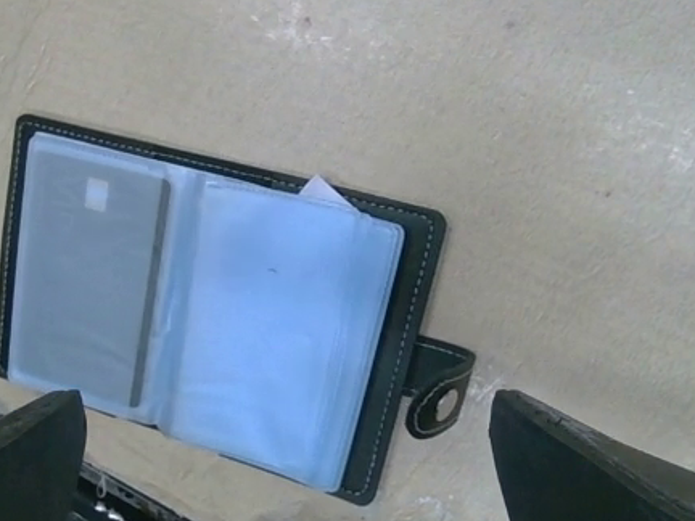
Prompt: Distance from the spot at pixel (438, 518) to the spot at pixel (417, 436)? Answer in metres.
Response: They're about 0.035 m apart.

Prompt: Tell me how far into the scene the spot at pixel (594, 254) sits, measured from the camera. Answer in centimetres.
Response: Somewhere near 21.3 cm.

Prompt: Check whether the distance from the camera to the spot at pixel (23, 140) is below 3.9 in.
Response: No

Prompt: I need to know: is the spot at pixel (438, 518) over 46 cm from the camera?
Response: No

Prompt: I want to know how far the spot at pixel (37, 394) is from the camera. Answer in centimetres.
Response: Around 26.9 cm.

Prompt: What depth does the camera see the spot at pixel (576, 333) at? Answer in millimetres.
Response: 217 mm or so.

